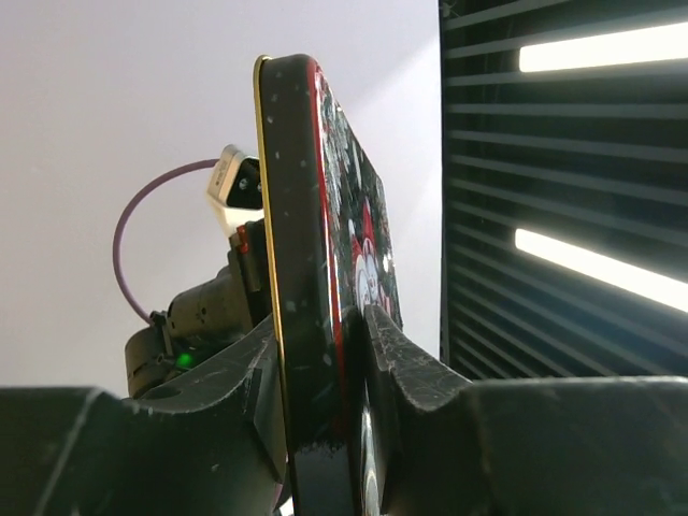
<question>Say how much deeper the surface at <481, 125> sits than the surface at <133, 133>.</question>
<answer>Around 97.1 in.</answer>
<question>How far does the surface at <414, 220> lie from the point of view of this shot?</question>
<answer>Around 38.5 in.</answer>
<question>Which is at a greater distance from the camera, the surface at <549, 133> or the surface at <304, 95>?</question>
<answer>The surface at <549, 133>.</answer>
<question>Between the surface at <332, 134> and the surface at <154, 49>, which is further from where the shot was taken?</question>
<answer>The surface at <154, 49>.</answer>
